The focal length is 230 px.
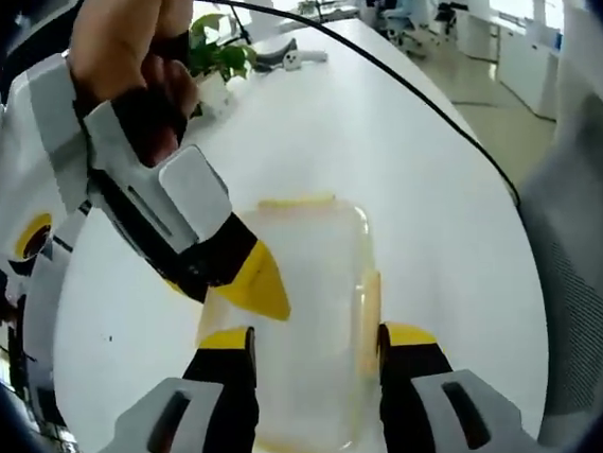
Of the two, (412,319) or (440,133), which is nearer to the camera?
(412,319)

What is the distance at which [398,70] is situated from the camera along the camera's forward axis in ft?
1.285

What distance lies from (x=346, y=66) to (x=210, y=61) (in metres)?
0.344

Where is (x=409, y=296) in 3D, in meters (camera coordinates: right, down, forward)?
(0.093, 0.061, 0.173)

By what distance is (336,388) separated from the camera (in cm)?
15.0

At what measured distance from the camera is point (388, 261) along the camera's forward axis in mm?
196

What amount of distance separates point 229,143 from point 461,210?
39.8 centimetres

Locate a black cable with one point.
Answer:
(419,92)

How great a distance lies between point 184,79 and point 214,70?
474 mm

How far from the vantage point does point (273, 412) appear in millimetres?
150

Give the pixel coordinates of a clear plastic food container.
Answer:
(307,318)

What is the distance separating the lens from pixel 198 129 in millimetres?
504

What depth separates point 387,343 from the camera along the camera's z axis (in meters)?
0.082

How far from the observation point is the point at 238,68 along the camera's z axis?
1.438ft

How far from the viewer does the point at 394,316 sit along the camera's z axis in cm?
16.8

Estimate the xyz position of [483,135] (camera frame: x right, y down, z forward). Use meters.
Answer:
(1.292, -0.652, 1.107)

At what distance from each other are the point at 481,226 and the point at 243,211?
284 millimetres

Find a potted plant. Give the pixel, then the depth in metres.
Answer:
[217,58], 0.405 metres

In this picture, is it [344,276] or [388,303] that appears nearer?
[388,303]

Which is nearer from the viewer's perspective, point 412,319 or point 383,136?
point 412,319

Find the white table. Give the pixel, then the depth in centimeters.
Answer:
(392, 159), 25.7 centimeters
